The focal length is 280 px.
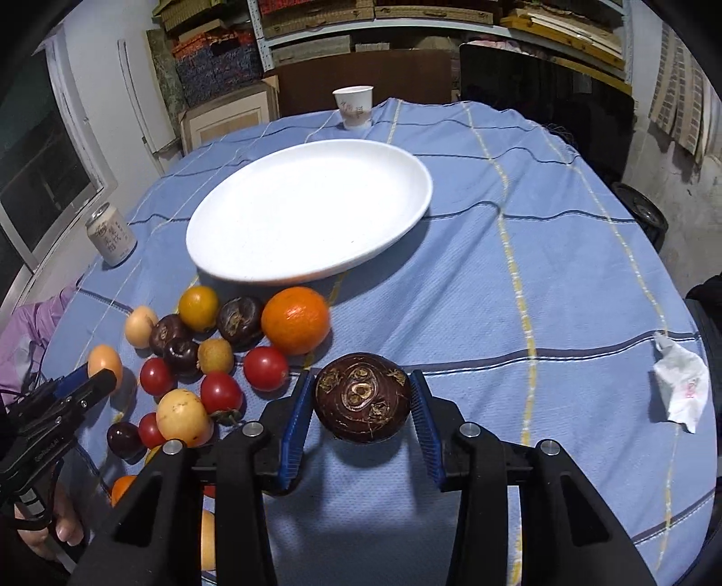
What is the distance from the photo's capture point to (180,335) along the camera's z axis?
18.6 cm

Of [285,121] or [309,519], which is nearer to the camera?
[309,519]

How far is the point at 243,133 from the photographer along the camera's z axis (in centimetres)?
56.6

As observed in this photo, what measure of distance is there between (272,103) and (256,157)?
978 millimetres

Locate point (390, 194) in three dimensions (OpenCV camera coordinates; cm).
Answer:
(2.9, -11.8, 27.5)

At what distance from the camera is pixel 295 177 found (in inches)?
12.81

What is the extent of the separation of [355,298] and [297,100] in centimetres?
135.3

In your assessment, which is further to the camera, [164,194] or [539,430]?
[164,194]

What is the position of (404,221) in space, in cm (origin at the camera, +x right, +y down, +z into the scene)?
(3.4, -7.1, 22.1)

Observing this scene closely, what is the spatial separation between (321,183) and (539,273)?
259 mm

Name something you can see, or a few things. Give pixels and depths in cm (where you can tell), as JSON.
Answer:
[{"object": "orange fruit", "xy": [121, 489]}, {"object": "dark chestnut", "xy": [362, 398], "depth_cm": 10.6}, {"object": "white plate", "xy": [307, 212], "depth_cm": 27.8}]

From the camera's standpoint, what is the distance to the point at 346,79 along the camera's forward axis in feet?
3.175

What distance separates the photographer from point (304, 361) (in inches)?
7.26

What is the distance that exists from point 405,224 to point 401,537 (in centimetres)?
21.0

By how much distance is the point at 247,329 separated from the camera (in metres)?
0.185

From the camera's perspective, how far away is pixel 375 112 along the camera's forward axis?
507 millimetres

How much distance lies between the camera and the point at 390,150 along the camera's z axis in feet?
0.967

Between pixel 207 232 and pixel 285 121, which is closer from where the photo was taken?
pixel 207 232
